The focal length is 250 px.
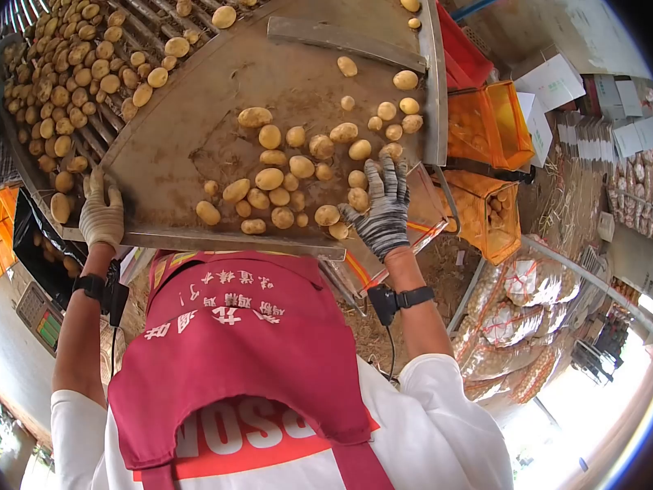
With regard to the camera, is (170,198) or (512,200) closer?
(170,198)

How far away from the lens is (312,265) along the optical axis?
0.379 m

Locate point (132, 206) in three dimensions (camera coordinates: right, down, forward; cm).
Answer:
(-34.5, -6.8, 34.5)

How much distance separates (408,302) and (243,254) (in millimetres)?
261

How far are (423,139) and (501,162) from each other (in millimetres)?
458

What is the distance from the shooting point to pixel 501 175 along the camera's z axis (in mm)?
1384

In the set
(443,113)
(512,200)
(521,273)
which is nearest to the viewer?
(443,113)

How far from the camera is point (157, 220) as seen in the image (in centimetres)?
37.5

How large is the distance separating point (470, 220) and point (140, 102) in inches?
39.86

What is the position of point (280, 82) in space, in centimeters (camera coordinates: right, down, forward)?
(-7.3, -27.6, 35.4)

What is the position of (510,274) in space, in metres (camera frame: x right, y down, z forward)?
(1.051, 0.167, 1.134)

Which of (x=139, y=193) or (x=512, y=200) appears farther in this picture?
(x=512, y=200)

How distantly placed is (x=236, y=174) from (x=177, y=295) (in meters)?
0.226

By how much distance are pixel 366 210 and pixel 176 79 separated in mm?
405

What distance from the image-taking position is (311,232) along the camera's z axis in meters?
0.462

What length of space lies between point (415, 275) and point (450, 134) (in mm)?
827

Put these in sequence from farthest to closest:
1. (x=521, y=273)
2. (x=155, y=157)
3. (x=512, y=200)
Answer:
(x=521, y=273) > (x=512, y=200) > (x=155, y=157)

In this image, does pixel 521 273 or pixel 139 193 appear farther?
pixel 521 273

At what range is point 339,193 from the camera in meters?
0.458

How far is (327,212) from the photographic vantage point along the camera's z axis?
0.424 metres

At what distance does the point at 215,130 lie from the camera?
35.5cm

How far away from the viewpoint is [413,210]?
4.038 feet

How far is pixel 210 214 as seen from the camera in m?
0.378
